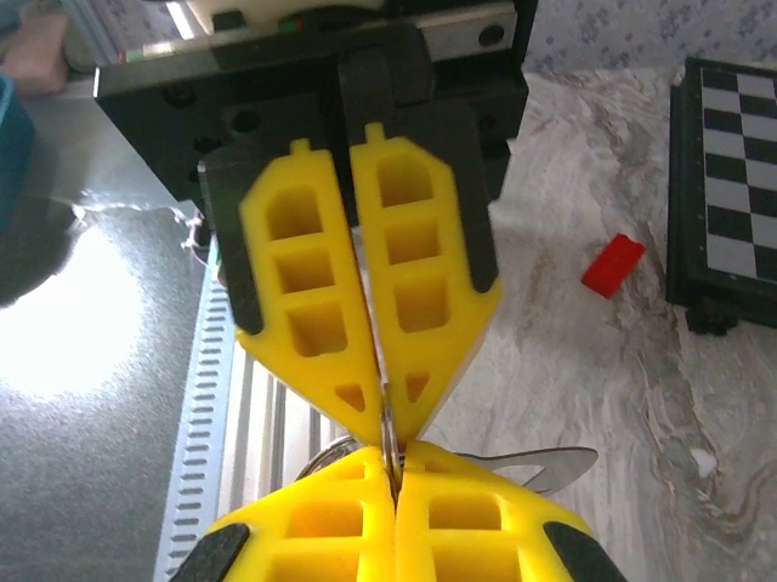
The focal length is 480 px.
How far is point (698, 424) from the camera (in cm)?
38.7
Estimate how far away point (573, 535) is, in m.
0.060
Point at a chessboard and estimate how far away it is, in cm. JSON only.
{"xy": [721, 261], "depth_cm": 42.5}
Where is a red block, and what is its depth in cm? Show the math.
Position in the image: (605, 275)
Edge pixels: (599, 254), (627, 275)
Size in pixels = √((627 − 599)² + (275 − 254)²) = 35 px
Physical size ≈ 3.2 cm
Depth = focal length × physical size / size in pixels = 480 × 3.2 / 35 = 43.9 cm
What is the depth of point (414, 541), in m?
0.060
